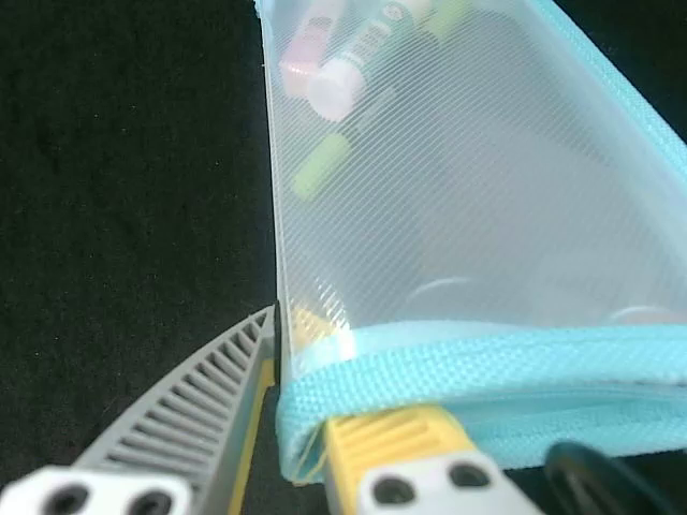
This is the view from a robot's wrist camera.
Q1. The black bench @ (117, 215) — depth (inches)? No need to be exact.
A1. That's 10in.

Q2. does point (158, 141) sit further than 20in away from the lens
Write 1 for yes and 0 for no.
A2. 0

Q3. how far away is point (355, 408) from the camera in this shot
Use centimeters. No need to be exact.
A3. I'd say 9cm.

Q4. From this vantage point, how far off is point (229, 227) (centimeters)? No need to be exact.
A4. Estimated at 25cm.

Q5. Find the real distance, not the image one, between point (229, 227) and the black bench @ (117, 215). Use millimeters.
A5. It comes to 57mm.

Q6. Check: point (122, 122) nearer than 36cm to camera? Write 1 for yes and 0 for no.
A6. 1

